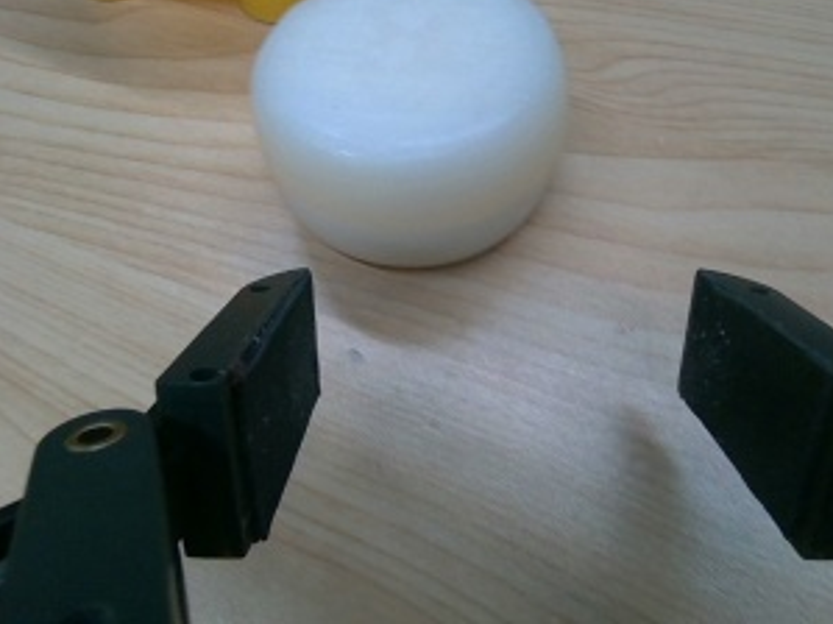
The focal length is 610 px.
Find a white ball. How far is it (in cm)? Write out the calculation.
Pixel: (408, 79)
Edge pixels: (265, 153), (565, 78)
Size in the image = √((565 − 265)² + (153 − 78)²) = 309 px
True size ≈ 6.1 cm
Distance from the camera = focal length × true size ÷ size in the image = 610 × 6.1 ÷ 309 = 12.0 cm
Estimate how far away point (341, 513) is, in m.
0.108
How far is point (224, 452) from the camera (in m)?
0.067
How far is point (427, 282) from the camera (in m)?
0.133
